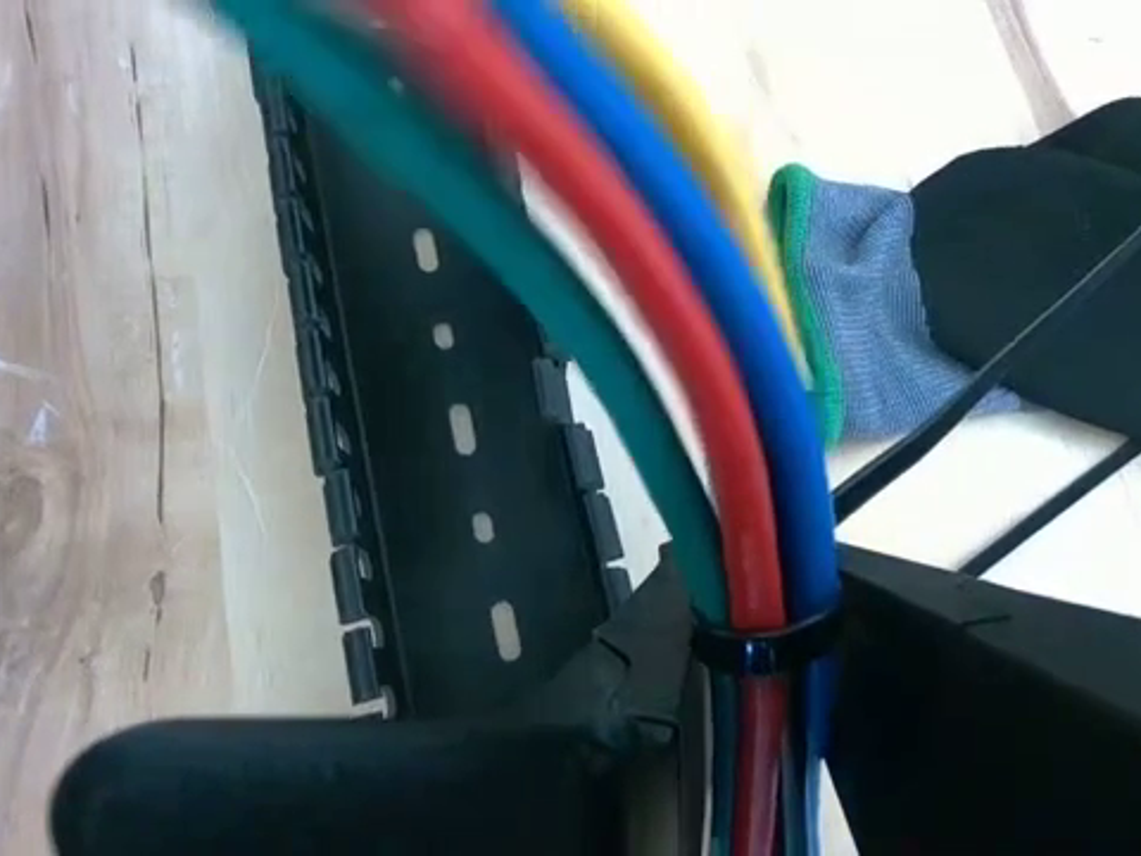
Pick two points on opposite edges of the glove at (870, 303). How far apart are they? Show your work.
Actual size ≈ 7.2 cm
Edges: (842, 184), (902, 434)
Size in pixels = sqrt((902 - 842)^2 + (434 - 184)^2) = 257 px
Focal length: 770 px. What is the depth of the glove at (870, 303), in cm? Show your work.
Depth = focal length * actual size / size in pixels = 770 * 7.2 / 257 = 21.6 cm
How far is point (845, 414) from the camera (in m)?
0.200
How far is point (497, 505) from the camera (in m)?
0.185
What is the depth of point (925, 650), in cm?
6.3
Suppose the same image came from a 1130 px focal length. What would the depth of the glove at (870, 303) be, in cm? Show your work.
Depth = focal length * actual size / size in pixels = 1130 * 7.2 / 257 = 31.7 cm
